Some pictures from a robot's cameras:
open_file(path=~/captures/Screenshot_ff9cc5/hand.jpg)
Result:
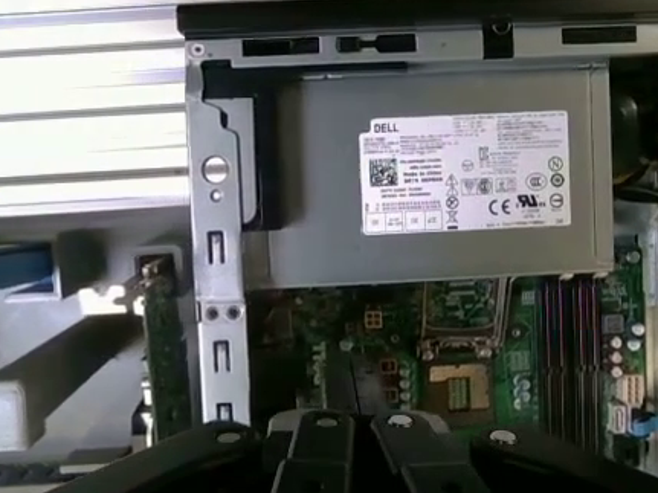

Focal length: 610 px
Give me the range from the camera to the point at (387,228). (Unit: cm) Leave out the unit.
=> 22.4
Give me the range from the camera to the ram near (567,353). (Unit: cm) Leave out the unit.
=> 37.8
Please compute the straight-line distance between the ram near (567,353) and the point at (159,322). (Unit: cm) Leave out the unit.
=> 24.4
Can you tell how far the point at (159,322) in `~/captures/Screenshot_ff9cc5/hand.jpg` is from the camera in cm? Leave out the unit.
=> 30.9
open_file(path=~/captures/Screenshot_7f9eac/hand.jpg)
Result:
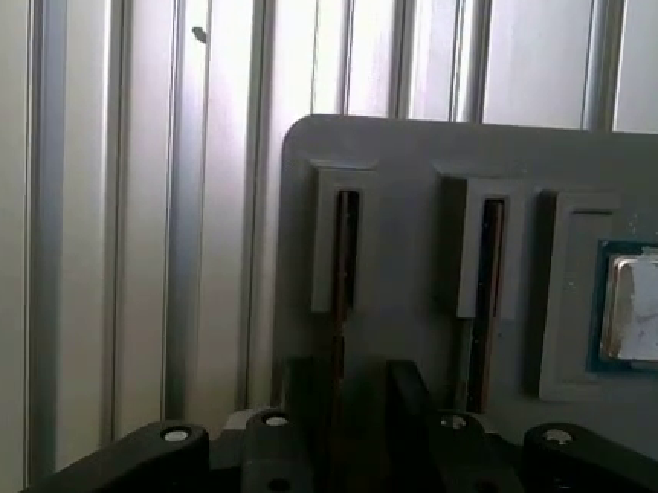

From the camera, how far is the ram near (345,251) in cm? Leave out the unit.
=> 15.0
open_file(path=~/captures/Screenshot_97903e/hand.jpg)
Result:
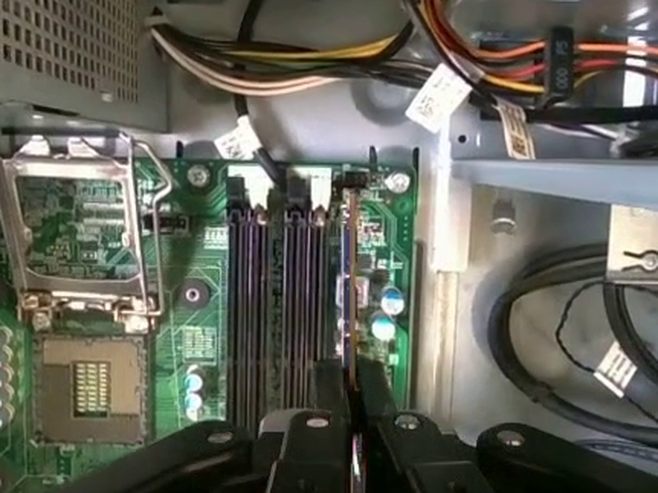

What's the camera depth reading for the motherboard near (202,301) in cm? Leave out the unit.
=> 22.2
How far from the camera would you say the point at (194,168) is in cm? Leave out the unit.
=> 21.5
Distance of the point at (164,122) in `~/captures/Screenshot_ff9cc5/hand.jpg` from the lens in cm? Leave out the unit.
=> 36.7
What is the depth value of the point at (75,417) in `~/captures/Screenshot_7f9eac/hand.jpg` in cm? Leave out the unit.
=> 18.0
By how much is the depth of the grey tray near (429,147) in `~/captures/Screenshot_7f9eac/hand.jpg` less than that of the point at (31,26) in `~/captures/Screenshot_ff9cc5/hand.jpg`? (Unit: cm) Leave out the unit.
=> 19.3
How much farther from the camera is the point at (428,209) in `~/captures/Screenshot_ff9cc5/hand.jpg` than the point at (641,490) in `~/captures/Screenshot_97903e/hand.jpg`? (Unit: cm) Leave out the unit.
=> 13.1
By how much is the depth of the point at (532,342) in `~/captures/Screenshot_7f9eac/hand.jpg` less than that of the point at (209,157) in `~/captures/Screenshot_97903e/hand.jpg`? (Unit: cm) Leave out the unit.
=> 4.8
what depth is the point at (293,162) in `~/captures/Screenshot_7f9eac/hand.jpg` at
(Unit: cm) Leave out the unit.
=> 16.3
